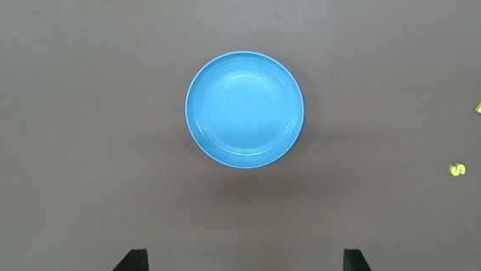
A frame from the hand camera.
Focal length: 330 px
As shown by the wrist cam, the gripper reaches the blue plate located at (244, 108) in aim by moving up.
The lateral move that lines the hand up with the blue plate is 1.1in left.
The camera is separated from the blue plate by 22.1in.
